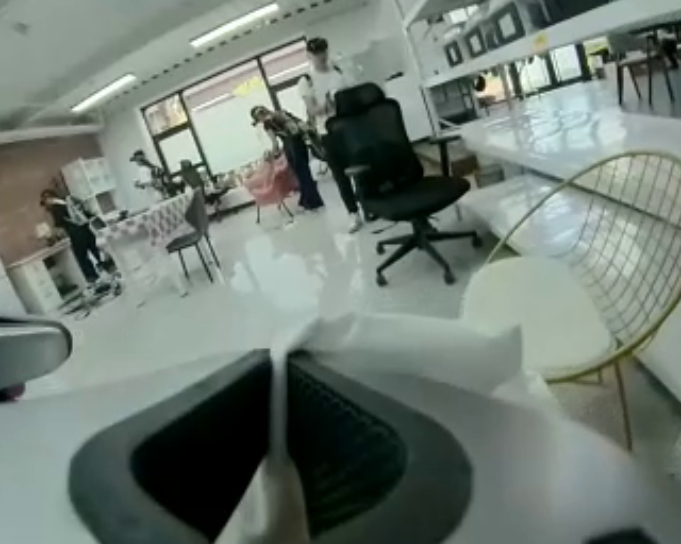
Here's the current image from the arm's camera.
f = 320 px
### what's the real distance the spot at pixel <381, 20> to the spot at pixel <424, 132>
6.0 ft

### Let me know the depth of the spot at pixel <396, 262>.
6.7 ft

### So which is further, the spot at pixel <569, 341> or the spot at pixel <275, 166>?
the spot at pixel <275, 166>

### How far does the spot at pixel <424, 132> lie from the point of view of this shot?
15.3 ft

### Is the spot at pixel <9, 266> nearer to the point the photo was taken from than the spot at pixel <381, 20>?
yes

